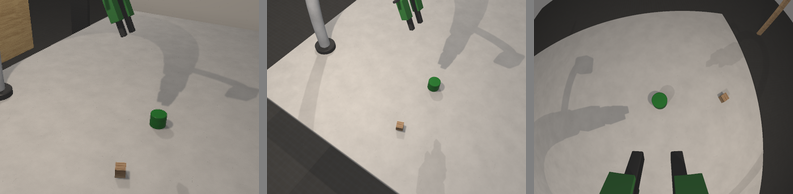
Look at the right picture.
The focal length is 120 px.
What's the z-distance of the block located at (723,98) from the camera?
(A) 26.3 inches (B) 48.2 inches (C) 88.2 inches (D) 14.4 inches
(D) 14.4 inches
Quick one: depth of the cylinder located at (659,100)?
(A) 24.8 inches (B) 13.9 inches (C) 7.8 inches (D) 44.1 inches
(B) 13.9 inches
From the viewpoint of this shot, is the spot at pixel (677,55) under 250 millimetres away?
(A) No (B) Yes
(A) No
